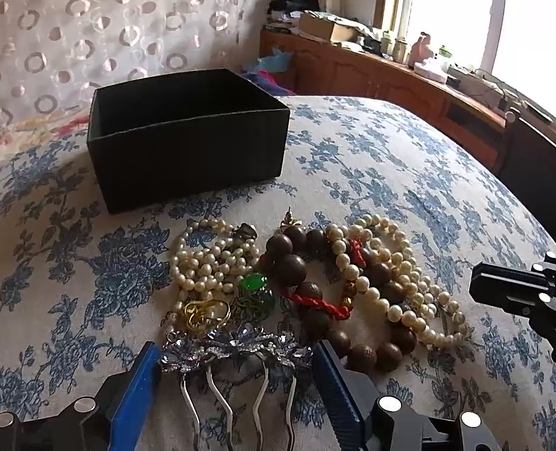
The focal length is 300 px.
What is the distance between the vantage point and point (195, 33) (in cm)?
169.3

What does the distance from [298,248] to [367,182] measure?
11.3 centimetres

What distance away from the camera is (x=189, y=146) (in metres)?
0.169

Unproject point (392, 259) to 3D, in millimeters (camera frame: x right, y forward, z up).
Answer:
(66, 162, -18)

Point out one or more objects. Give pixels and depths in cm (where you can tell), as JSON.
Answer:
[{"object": "hair comb", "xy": [244, 343], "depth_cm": 11.2}, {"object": "gold ring", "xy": [207, 312]}, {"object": "black box", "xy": [185, 161], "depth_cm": 17.4}]

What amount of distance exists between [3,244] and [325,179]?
250mm

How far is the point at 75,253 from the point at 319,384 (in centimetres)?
15.2

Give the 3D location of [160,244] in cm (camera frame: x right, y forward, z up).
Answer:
(-6.7, 16.0, -1.0)

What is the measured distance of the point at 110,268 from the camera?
0.142 metres

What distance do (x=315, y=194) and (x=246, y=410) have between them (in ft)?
0.502

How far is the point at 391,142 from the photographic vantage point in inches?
12.48

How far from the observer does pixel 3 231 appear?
15.0 centimetres

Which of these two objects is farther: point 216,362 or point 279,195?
point 279,195

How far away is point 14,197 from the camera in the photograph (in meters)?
0.178

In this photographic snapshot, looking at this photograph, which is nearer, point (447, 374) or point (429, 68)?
point (447, 374)

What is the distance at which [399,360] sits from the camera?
0.389 ft

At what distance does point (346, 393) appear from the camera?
79 millimetres

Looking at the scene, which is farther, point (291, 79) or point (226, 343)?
point (291, 79)
